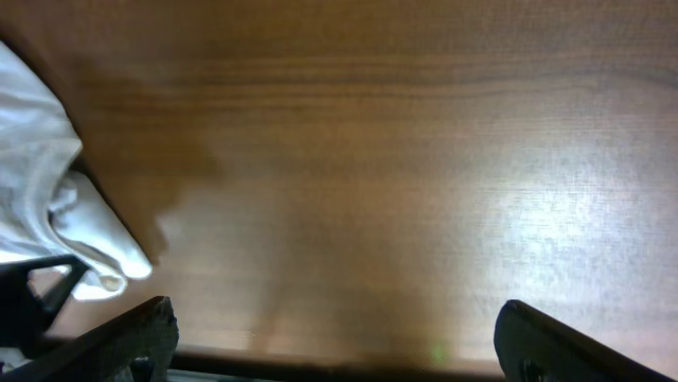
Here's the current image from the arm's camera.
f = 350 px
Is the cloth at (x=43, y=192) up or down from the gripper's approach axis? Down
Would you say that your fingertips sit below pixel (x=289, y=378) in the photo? No
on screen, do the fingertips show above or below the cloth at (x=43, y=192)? Below
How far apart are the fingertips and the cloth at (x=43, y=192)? Around 32.2 centimetres
